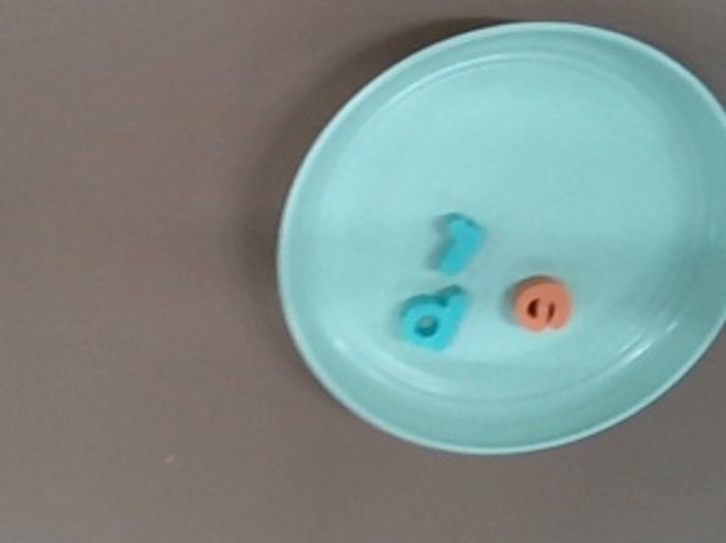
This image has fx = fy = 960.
From pixel (564, 238) to the pale green plate at (630, 141) it is 5.0 centimetres.
Comparing how far pixel (714, 477) and the pale green plate at (630, 141) are from the camera, the farther is pixel (714, 477).
From where the picture was taken, pixel (655, 403) is about 47.6 centimetres away.
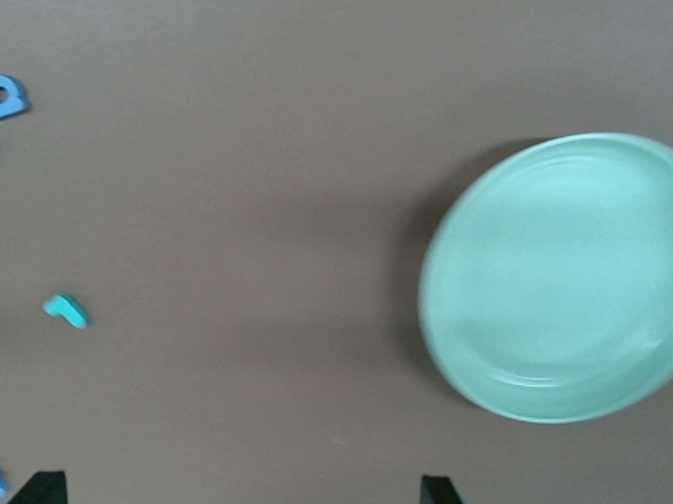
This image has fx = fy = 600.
From the green plate at (574, 277) to pixel (568, 235) it is 3.0 centimetres.
From where the picture was taken, the green plate at (574, 277) is about 41.7 centimetres away.
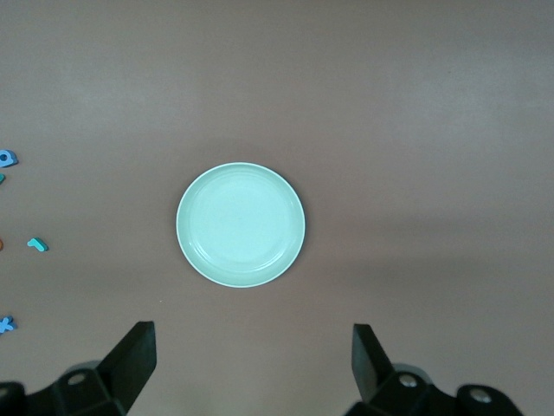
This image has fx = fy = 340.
From the green plate at (240, 225) to pixel (244, 233) it is 1.5 centimetres.
From where the picture was taken, the green plate at (240, 225) is about 53.7 centimetres away.
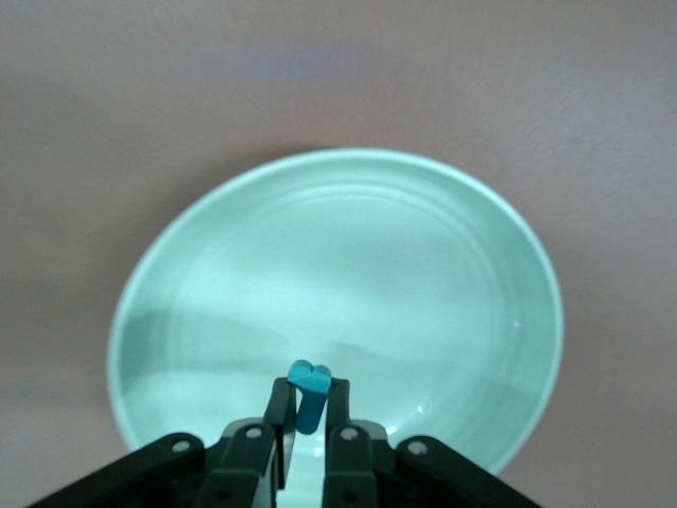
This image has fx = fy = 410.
From pixel (116, 448) to the plate at (370, 264) it is 16.0 centimetres.
From where the picture was taken, the plate at (370, 264) is about 18.6 centimetres away.
